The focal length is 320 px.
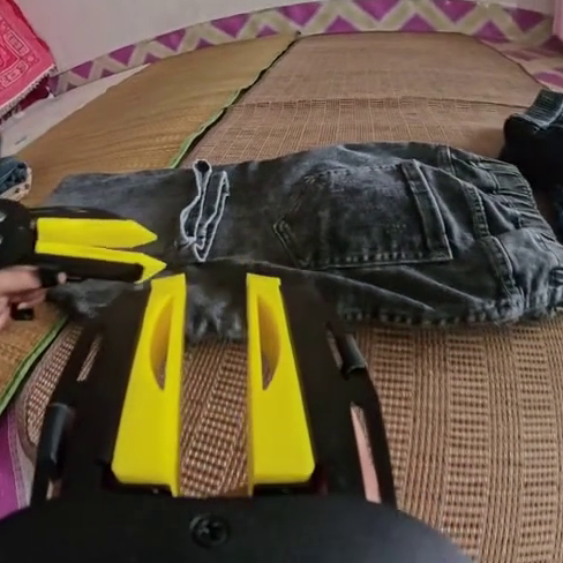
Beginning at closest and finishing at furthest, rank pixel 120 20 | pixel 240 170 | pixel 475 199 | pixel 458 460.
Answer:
pixel 458 460, pixel 475 199, pixel 240 170, pixel 120 20

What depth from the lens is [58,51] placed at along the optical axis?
6.146 feet

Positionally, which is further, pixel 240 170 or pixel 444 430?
pixel 240 170

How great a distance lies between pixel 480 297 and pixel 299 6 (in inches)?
77.91

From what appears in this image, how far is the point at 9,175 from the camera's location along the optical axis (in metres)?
0.682

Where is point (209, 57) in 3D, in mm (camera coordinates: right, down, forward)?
(-336, -1184, 1462)

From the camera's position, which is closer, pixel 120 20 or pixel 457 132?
pixel 457 132

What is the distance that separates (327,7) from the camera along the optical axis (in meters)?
1.465

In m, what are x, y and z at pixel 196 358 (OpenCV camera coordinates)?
(-0.091, 0.084, 0.343)

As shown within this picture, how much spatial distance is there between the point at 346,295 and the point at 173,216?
0.954ft

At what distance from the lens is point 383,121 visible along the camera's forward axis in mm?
624

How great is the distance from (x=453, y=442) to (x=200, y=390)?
0.251m

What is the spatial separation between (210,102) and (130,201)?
0.527 m

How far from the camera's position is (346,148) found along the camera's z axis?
49.4cm

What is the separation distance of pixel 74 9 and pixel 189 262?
2.732 metres

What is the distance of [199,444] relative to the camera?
281 mm

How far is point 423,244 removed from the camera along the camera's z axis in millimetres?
339

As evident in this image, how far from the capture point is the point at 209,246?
409 millimetres

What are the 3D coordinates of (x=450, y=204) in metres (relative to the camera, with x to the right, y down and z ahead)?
(0.202, -0.088, 0.360)

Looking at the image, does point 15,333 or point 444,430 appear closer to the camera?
point 444,430

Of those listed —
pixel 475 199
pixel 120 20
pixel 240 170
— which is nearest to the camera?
pixel 475 199

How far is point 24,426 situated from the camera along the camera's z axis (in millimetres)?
279

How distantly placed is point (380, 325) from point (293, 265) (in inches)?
4.54
